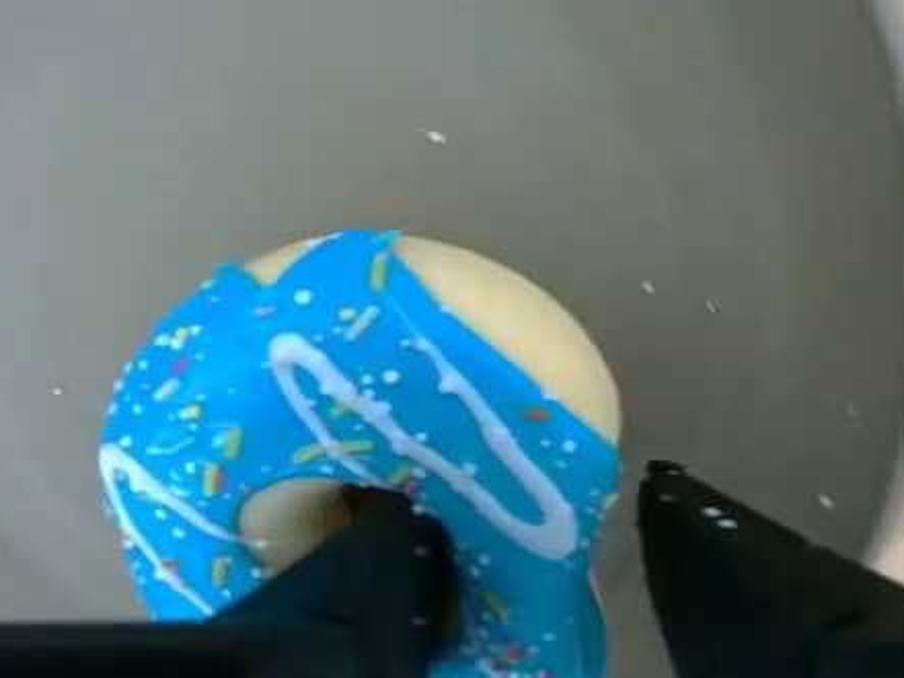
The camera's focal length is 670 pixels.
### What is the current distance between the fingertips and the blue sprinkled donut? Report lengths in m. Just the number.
0.037

